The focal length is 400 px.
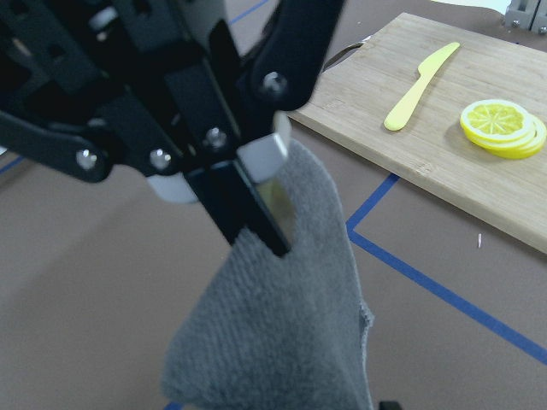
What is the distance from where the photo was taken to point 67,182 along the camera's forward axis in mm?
461

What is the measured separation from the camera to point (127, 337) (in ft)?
1.080

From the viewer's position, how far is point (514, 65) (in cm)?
43.8

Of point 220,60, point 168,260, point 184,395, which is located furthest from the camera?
point 168,260

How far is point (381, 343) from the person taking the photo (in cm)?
29.1

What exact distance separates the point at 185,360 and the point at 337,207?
86 millimetres

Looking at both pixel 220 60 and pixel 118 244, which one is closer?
pixel 220 60

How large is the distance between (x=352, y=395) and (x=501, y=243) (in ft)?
0.774

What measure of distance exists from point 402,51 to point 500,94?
13.1cm

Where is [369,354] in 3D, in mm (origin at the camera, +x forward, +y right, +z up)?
(288, 69, -110)

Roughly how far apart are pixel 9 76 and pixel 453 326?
0.985ft

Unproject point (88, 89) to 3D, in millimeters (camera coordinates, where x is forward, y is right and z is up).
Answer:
(93, -44, 27)

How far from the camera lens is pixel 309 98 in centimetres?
10.1

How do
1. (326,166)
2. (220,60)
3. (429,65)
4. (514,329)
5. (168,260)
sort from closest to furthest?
(220,60) < (514,329) < (168,260) < (326,166) < (429,65)

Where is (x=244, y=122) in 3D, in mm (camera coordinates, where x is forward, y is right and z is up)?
(106, -8, 22)

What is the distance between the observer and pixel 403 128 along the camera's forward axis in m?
0.404

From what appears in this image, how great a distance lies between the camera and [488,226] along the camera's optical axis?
13.17 inches

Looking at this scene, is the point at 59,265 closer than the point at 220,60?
No

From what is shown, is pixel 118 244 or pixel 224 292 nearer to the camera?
pixel 224 292

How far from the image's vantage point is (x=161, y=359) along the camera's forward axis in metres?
0.313

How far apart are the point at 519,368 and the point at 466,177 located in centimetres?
16.1

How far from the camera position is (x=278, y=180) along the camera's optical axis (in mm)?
136

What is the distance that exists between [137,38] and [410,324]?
0.912 ft
